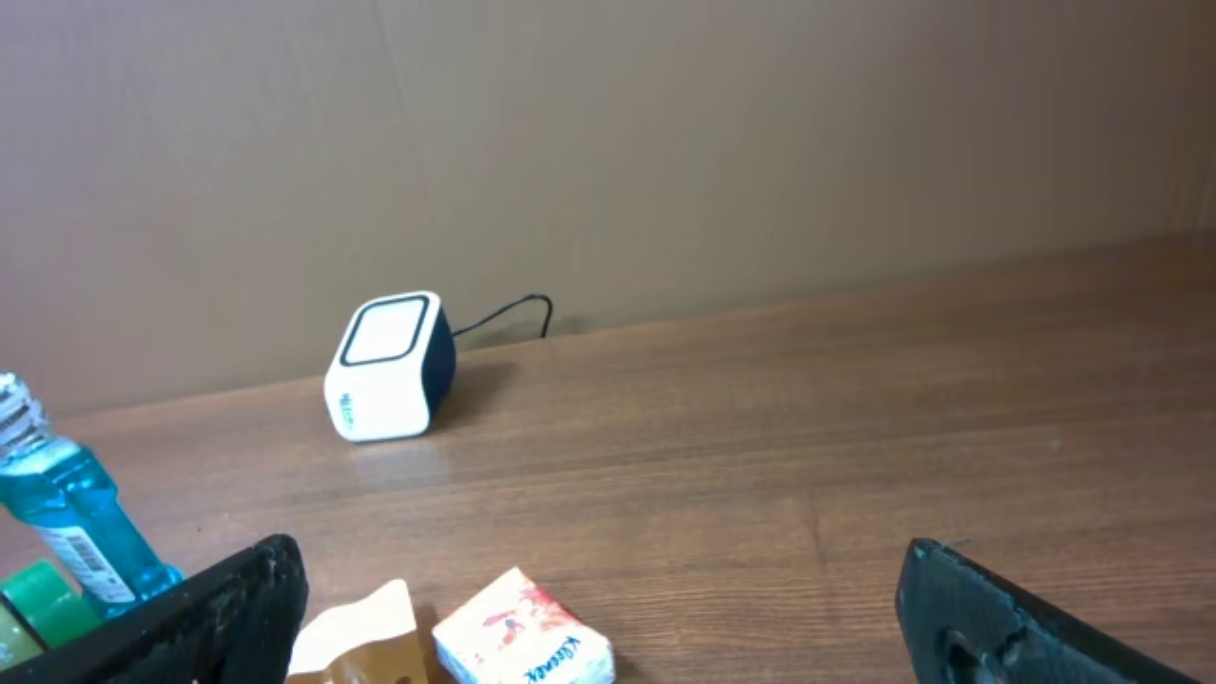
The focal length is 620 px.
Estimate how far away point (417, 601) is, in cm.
35.3
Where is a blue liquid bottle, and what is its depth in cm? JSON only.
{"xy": [57, 485], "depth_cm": 30.7}
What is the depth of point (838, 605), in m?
0.294
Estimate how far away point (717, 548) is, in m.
0.342
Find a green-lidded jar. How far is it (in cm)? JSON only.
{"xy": [48, 616], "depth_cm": 32.6}
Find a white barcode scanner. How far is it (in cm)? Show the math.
Location: (390, 373)
Edge pixels: (325, 377), (454, 357)
Size in the image = √((454 − 325)² + (377 − 357)²) = 131 px
Real size ≈ 11.0 cm
Depth = focal length × real size ÷ size in the image = 620 × 11.0 ÷ 131 = 52.1 cm
